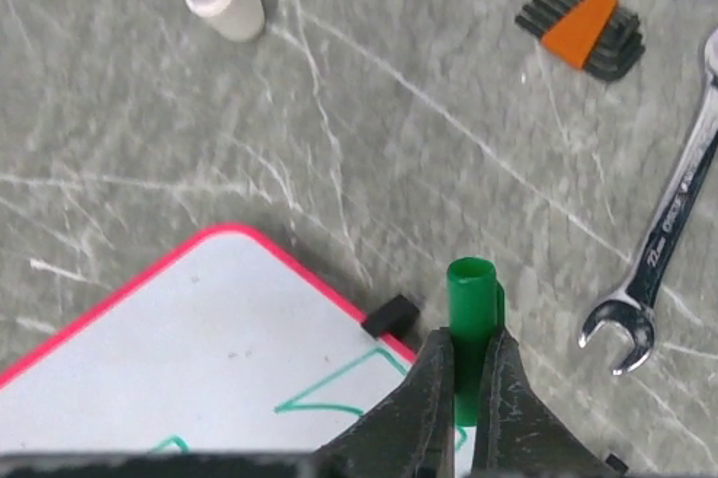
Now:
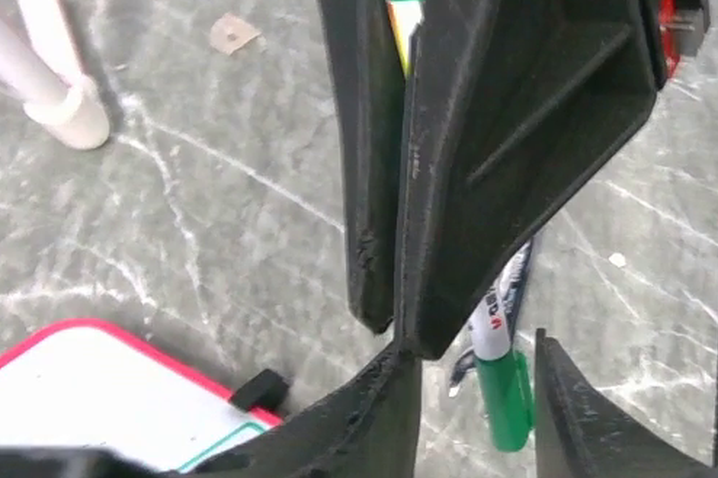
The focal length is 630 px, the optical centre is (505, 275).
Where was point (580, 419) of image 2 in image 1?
on the gripper
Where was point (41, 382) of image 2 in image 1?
[198, 286]
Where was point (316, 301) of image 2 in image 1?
[453, 225]
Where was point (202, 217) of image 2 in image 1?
[348, 122]
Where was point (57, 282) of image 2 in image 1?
[216, 177]
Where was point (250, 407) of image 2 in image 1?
[381, 333]
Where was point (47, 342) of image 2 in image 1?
[206, 243]
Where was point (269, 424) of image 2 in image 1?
[398, 352]
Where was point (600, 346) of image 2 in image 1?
out of view
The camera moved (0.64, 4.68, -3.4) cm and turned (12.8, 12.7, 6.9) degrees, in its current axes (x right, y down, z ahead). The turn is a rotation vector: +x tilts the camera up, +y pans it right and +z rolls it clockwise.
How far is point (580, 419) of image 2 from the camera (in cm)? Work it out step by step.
Same point in image 1: it moves with the camera, so can't triangulate
Depth ~ 9.3 cm
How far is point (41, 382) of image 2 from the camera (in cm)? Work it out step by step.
Same point in image 1: (198, 286)
Lens distortion: too large to triangulate
Depth ~ 32.7 cm
